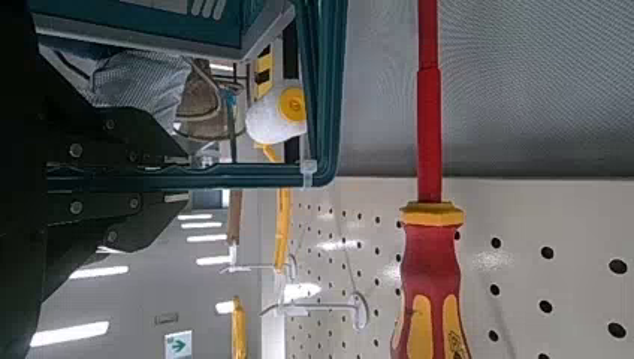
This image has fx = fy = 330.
Looking through the camera, pixel (558, 41) is about 0.194 m away.
Taking pixel (368, 93) as the reference, pixel (238, 225) is farther away by 0.083 m.
Between pixel (177, 272) and pixel (609, 78), the one more in the foreground is pixel (609, 78).
